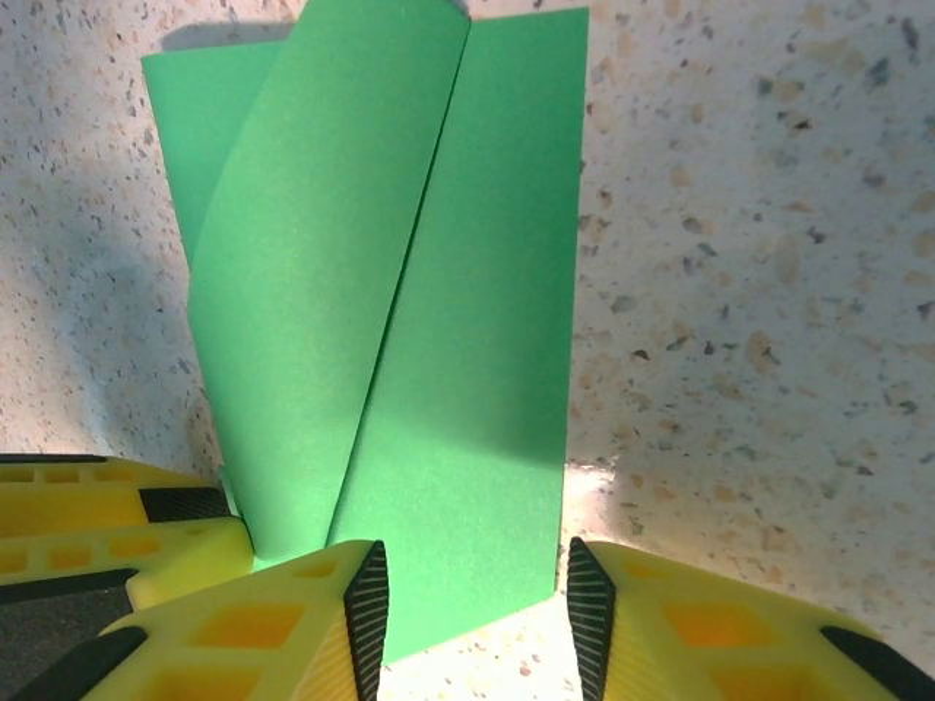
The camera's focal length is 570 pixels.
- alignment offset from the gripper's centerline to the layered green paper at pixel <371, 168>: 1.9 cm left, 5.8 cm up
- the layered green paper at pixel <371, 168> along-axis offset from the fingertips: 3.6 cm
